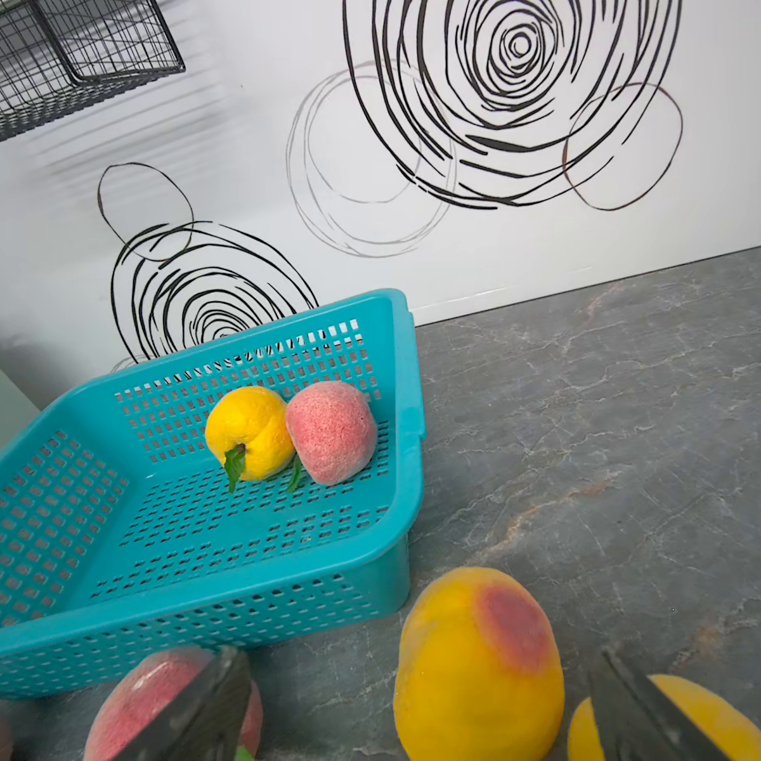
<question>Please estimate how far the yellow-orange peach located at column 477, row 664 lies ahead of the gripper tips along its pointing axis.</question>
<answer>Counting only the direction the gripper points, the yellow-orange peach located at column 477, row 664 is ahead of the jaw tips by 3.8 centimeters.</answer>
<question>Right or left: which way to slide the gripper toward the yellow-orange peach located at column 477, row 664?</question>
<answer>Relative to the gripper, the yellow-orange peach located at column 477, row 664 is on the right.</answer>
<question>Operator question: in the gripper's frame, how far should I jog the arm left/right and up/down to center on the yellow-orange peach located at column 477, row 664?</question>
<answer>The alignment correction needed for the yellow-orange peach located at column 477, row 664 in the tool frame is 2.1 centimeters to the right and 7.7 centimeters down.</answer>
